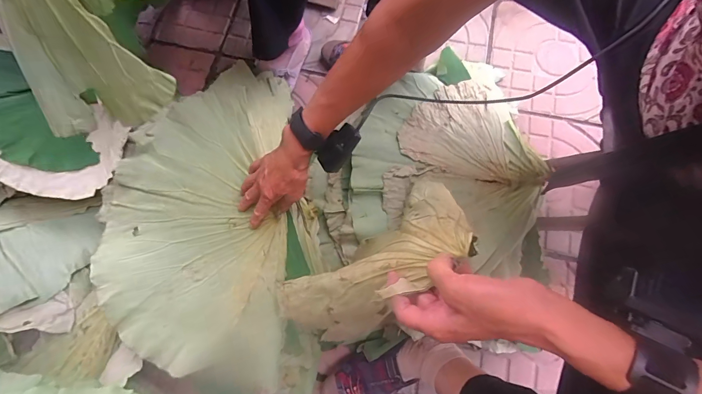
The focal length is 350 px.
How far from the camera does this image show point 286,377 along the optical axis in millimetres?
631

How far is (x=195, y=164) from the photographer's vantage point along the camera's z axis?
2.088ft

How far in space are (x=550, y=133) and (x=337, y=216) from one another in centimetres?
49.6

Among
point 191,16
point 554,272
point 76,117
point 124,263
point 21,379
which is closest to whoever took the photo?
point 21,379

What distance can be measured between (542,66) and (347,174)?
0.530 m

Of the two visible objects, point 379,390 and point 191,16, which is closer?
point 379,390

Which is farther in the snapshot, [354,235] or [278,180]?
[354,235]

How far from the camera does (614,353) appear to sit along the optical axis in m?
0.239

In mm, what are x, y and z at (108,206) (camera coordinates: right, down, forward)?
(-428, 18, 620)

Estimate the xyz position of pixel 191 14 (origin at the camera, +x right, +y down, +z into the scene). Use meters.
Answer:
(-0.363, -0.417, 0.803)

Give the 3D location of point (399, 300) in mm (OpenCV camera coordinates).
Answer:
(47, 102, 346)

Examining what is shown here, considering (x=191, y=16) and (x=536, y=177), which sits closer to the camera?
(x=536, y=177)

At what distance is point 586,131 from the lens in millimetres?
749

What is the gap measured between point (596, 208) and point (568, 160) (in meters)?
0.249

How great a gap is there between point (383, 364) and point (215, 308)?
11.30 inches

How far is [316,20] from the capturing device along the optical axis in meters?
0.823

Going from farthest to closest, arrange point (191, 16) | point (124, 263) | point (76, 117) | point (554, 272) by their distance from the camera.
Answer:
point (191, 16)
point (554, 272)
point (124, 263)
point (76, 117)

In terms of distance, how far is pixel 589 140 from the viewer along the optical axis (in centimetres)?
73.7

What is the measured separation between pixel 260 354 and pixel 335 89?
1.391 feet

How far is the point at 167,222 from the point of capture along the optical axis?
611 mm

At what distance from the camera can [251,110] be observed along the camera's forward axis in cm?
66.9

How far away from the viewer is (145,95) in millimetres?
497

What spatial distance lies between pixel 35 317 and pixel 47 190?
0.218 meters
